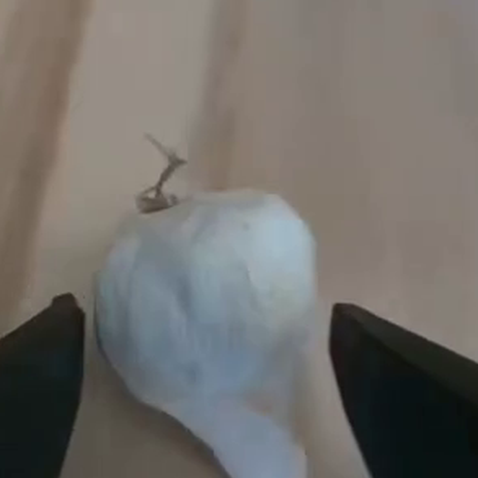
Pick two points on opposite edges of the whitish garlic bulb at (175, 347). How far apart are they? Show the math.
Actual size ~ 3.8 cm
Opposite edges: (100, 343), (297, 354)
Apparent size = sqrt((297 - 100)**2 + (354 - 343)**2) = 197 px
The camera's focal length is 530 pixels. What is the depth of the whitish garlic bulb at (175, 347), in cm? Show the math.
Distance from the camera = focal length * actual size / apparent size = 530 * 3.8 / 197 = 10.2 cm
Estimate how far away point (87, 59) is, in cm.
15.8
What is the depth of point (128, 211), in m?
0.139
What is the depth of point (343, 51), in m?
0.166
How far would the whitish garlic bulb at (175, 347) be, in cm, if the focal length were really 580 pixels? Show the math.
Distance from the camera = focal length * actual size / apparent size = 580 * 3.8 / 197 = 11.2 cm
